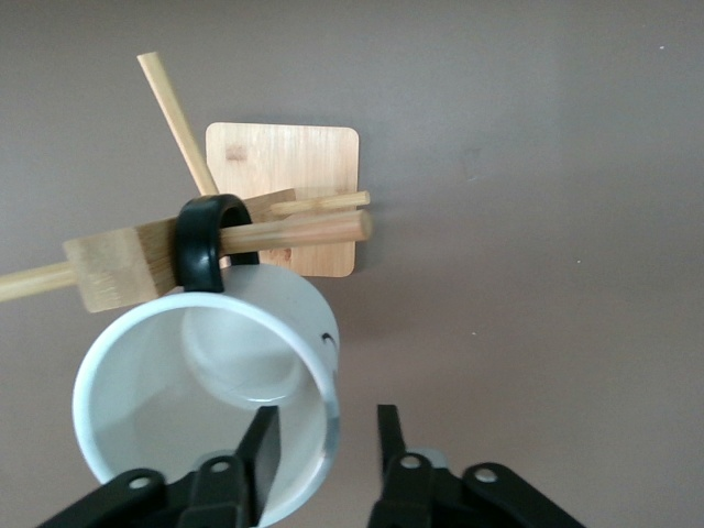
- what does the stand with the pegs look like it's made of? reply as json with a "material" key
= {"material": "wood"}
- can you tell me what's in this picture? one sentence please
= a white mug with a black handle hangs on a wooden peg stand over a plain grey-brown surface, with two black gripper fingers at the bottom edge.
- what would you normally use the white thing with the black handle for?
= drinking hot drinks
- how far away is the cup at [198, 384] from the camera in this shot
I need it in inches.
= 8.4
